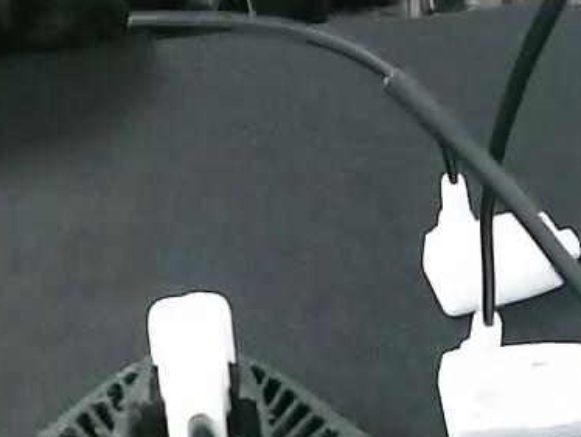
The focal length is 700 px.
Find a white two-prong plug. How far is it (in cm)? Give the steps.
Pixel: (190, 335)
Endpoints: (159, 382), (230, 374)
Apparent size = √((230 − 159)² + (382 − 374)²) = 71 px
Real size ≈ 1.3 cm
Distance = focal length × real size / apparent size = 700 × 1.3 / 71 = 12.8 cm
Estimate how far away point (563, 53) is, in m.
0.351
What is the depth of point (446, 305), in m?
0.267
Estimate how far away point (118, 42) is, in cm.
43.4
